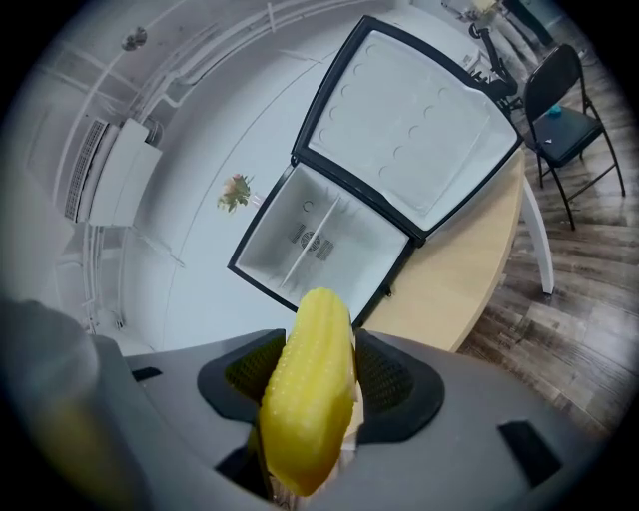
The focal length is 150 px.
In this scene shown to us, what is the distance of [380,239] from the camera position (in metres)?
0.55

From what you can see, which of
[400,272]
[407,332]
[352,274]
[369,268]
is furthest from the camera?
[352,274]

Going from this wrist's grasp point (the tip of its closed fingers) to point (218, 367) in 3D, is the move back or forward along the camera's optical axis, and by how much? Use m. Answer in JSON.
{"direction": "back", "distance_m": 0.064}

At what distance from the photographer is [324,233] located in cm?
63.8

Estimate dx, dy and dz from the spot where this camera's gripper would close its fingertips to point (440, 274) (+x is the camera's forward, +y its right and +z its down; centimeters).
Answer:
(19.3, 29.1, -0.7)

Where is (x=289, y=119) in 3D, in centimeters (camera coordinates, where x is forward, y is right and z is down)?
(106.4, -28.2, -122.1)

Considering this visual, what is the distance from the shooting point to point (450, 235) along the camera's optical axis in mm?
326

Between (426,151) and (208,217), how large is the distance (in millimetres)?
1544

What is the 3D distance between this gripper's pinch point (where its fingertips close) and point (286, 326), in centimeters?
128.8

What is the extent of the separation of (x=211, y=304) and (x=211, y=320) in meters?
0.18

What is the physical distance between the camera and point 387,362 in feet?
0.20

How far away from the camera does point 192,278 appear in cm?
120.6

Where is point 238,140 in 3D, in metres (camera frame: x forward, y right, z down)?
(1.089, -0.761, -1.065)

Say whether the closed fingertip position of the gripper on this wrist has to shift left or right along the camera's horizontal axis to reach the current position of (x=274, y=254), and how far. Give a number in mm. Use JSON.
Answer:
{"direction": "left", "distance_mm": 189}

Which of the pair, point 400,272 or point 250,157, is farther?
point 250,157

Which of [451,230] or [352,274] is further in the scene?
[352,274]

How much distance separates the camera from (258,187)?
112.3cm

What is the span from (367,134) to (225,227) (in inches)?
50.28

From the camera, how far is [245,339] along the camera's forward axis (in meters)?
0.07

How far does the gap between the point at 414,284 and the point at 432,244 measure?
0.14 meters

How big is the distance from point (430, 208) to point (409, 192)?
0.07 m

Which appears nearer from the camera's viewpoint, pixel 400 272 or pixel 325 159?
pixel 325 159

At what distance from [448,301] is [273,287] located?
45.4cm

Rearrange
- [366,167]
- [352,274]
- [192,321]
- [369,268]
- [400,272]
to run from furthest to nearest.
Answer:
[192,321] > [352,274] > [369,268] > [400,272] > [366,167]

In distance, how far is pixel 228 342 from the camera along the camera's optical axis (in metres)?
0.06

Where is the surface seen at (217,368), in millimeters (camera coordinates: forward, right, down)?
(42, -39, 43)

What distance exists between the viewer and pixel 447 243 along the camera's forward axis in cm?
32.5
